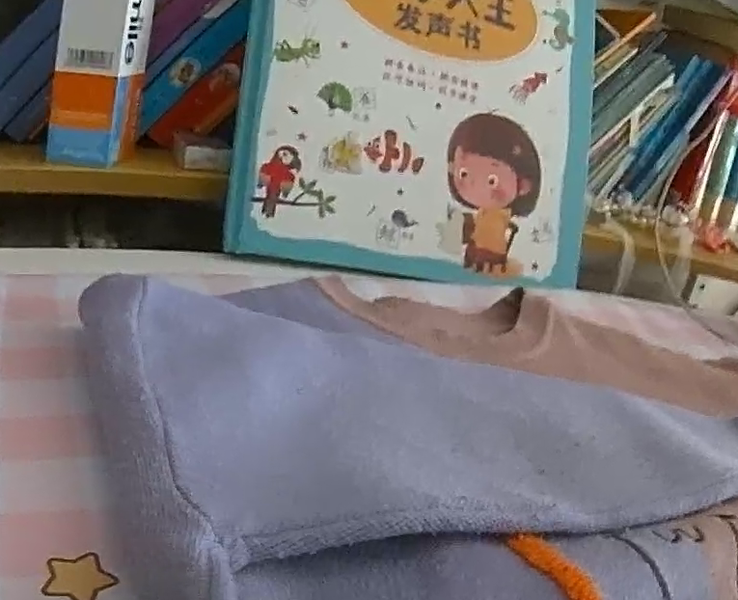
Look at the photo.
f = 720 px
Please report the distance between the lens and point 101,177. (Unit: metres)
0.400 m

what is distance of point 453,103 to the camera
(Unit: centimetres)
45.4 cm

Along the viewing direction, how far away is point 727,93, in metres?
0.648 m

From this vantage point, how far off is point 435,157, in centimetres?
45.1 cm

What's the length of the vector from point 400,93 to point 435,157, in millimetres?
46 mm

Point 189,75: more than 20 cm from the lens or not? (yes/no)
yes

